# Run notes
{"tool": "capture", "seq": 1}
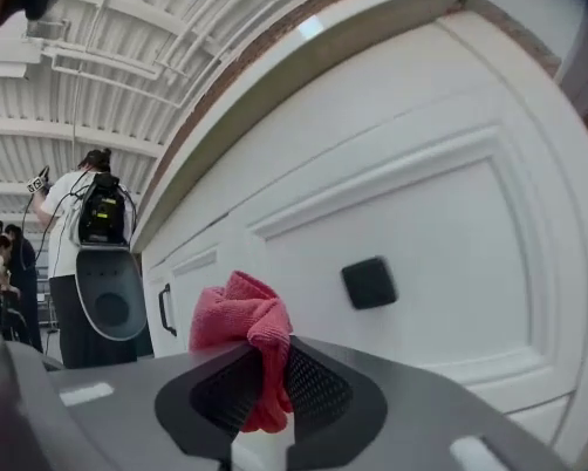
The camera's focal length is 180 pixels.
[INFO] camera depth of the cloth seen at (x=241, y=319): 89 mm
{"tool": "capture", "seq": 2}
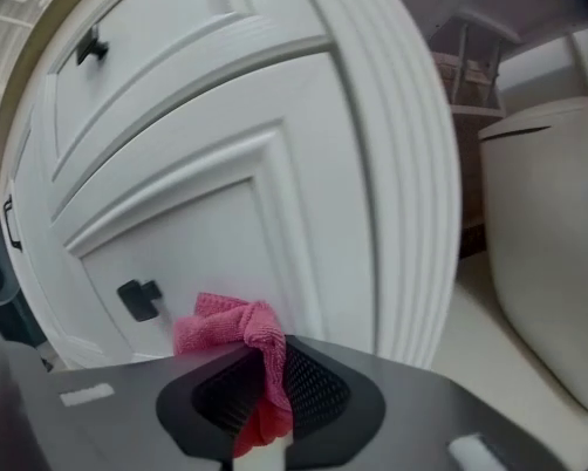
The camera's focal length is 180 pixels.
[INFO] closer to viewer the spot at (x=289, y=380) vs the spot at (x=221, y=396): the spot at (x=221, y=396)
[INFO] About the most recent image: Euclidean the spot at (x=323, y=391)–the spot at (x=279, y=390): 43 mm
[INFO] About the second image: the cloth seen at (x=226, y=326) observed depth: 93 mm
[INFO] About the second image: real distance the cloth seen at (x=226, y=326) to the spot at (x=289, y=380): 50 mm
